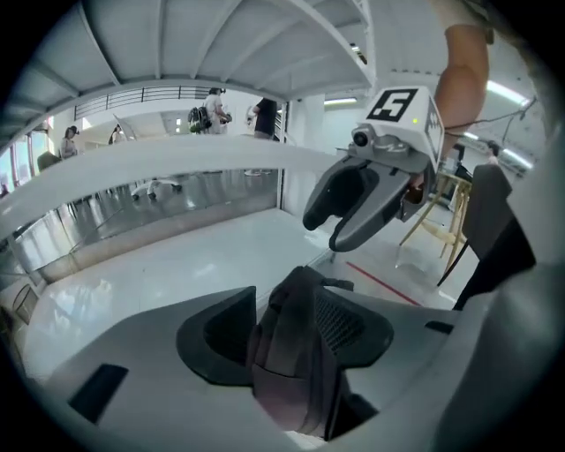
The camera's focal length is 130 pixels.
<question>How much more remote from the camera is point [350, 177] than point [392, 202]?
1) 3.9 cm
2) 8.9 cm
3) 5.9 cm</question>
<answer>3</answer>
<question>Depth of point [242, 259] from the viewer?
1) 125.6 cm
2) 590.0 cm
3) 58.0 cm
4) 272.2 cm</question>
<answer>3</answer>
<question>Which has the larger depth value, point [353, 276] or point [193, 252]?
1) point [353, 276]
2) point [193, 252]</question>
<answer>1</answer>
<question>What's the distance to point [292, 190] from the camera position?
1) 192.1 cm
2) 105.2 cm
3) 57.6 cm</question>
<answer>2</answer>
<question>depth of point [282, 248]
1) 67.7 cm
2) 112.1 cm</question>
<answer>1</answer>
